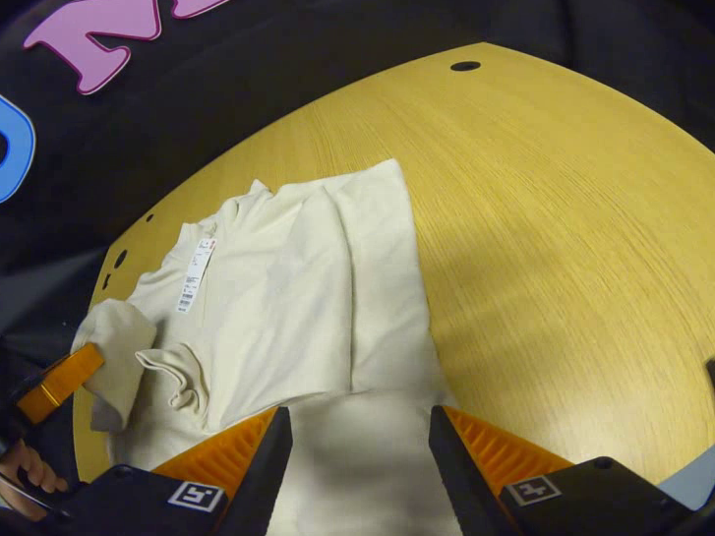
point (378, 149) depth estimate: 36.8 cm.
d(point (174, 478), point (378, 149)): 39.7 cm.
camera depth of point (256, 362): 24.6 cm.
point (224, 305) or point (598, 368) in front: Point (598, 368).
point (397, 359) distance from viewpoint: 19.8 cm.
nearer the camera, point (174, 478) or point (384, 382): Point (174, 478).
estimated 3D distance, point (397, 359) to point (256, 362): 12.5 cm.
